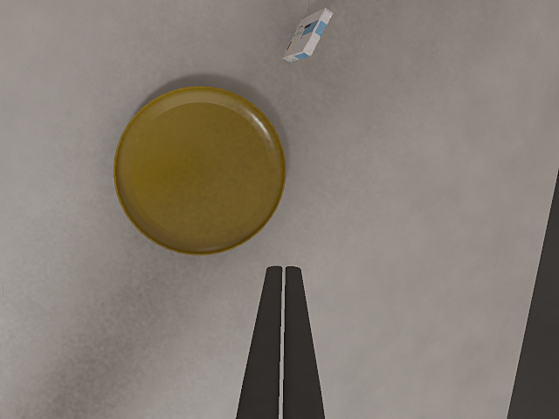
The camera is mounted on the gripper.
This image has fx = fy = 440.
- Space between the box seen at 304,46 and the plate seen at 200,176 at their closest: 1.8 in
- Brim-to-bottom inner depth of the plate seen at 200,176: 0.4 in
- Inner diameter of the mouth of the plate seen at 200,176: 5.3 in
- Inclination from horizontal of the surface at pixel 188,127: 0 degrees
